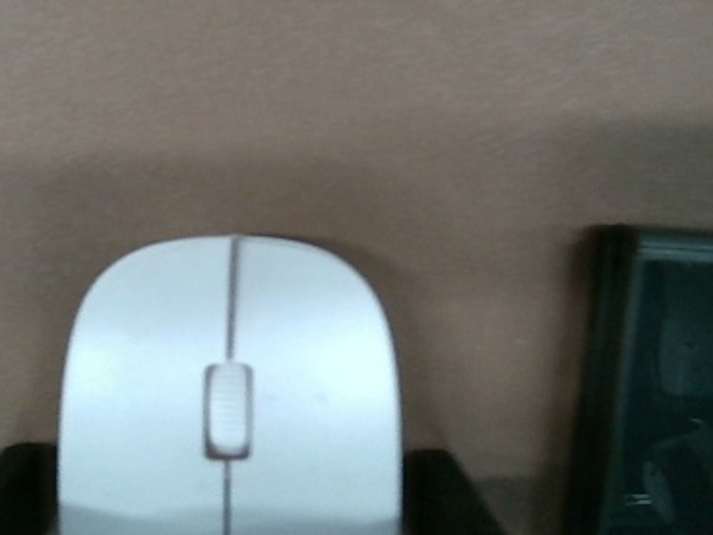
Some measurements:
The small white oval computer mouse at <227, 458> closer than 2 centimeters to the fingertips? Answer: no
